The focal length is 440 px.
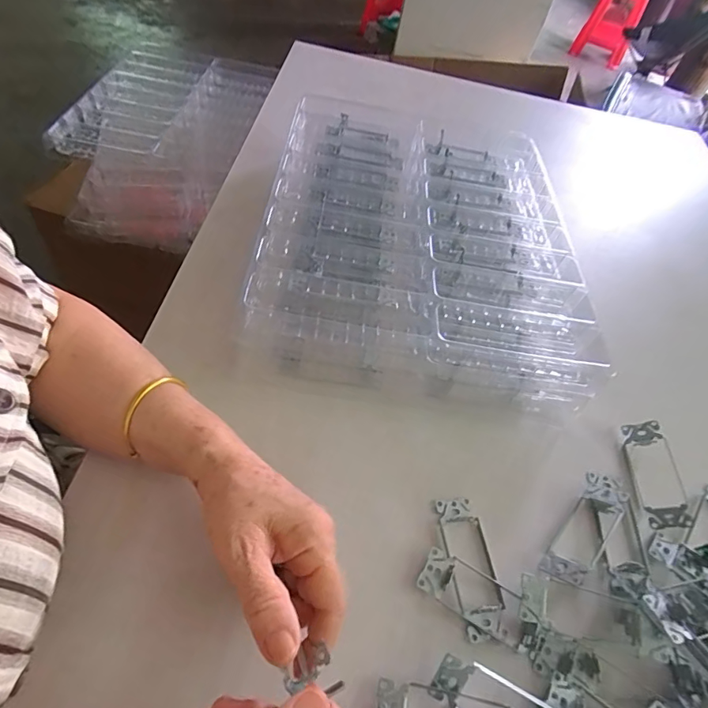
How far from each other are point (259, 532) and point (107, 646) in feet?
0.48

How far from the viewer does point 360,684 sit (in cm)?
30.0

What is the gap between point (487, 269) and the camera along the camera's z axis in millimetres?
490

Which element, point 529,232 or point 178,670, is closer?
point 178,670

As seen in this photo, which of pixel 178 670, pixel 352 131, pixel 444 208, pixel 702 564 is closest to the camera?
pixel 178 670

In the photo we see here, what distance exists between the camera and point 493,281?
0.48 meters

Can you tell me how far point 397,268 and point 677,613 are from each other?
0.37 meters

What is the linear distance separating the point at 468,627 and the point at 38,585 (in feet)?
0.93

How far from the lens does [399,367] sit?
417mm

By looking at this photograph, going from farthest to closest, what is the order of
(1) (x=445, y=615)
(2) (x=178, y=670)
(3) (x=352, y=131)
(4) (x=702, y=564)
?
(3) (x=352, y=131) → (4) (x=702, y=564) → (1) (x=445, y=615) → (2) (x=178, y=670)

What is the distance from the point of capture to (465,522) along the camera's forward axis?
382mm

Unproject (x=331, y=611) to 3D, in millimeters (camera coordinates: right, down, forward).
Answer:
(-14, 157, 272)

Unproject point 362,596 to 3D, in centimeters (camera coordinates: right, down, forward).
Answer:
(0.6, 18.4, 33.8)

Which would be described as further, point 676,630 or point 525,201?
point 525,201

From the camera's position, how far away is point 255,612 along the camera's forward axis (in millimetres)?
243

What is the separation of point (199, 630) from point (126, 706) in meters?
0.06

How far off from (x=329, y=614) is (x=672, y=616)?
0.26 meters

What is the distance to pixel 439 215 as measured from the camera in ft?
1.78

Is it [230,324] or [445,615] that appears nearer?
[445,615]

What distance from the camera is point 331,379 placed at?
1.421 ft

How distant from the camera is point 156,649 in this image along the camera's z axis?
30.4cm

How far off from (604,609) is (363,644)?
7.78 inches

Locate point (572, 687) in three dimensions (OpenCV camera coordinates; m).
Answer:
(0.155, 0.237, 0.316)
